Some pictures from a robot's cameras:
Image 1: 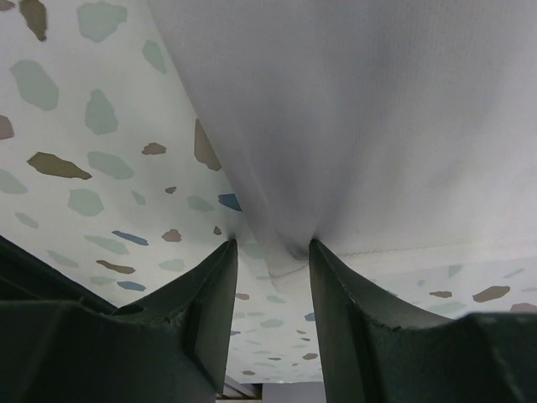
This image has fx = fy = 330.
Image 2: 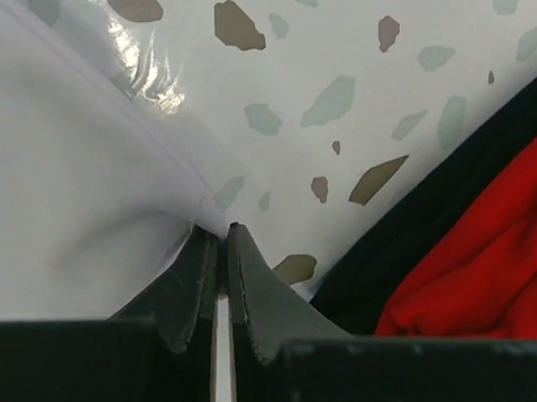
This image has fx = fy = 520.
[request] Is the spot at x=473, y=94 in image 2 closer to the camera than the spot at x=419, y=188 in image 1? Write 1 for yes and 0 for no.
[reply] 0
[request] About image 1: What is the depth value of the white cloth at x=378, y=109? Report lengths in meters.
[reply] 0.094 m
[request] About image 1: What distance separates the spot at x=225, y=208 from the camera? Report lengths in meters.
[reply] 0.132 m
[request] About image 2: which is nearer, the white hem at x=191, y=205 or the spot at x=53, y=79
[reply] the spot at x=53, y=79
